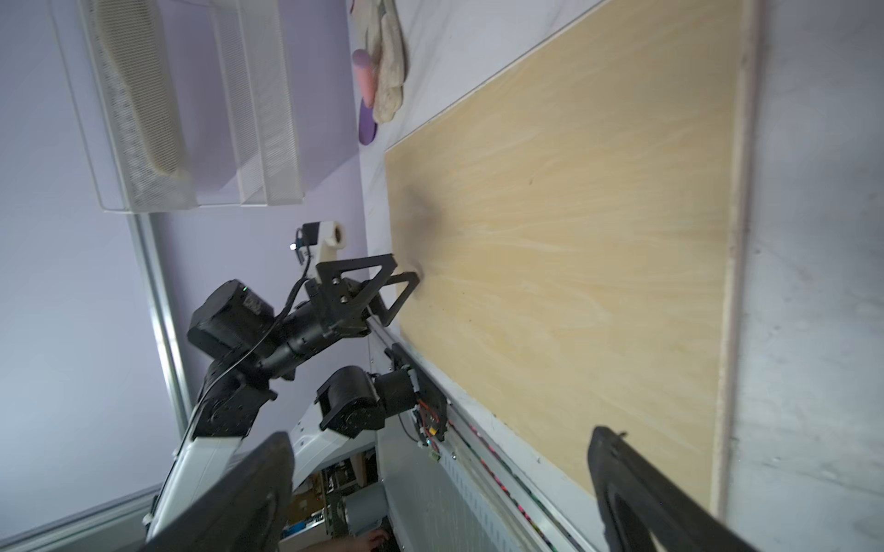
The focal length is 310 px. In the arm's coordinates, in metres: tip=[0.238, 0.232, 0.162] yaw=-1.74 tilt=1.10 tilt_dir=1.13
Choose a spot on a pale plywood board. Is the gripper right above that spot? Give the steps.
Pale plywood board: pixel (566, 190)
Where the gripper would land: (691, 342)
Offset right in the picture ≈ -0.086 m
Offset up in the picture ≈ 0.074 m
Picture right, in the arm's axes = (cos(yaw), sin(yaw)) = (cos(-1.74), sin(-1.74)) = (-0.168, -0.986)
Picture up, in the arm's axes = (-sin(yaw), cos(yaw)) = (0.986, -0.168)
Move = offset right * picture right + offset up * picture up = -0.086 * (-0.168, -0.986) + 0.074 * (0.986, -0.168) = (0.087, 0.072) m
New position = tip + move = (0.238, 0.232) + (0.087, 0.072) = (0.325, 0.304) m
Length of the move = sqrt(0.087^2 + 0.072^2) = 0.113 m
Lined up (within 0.02 m)? 0.113 >= 0.02, so no
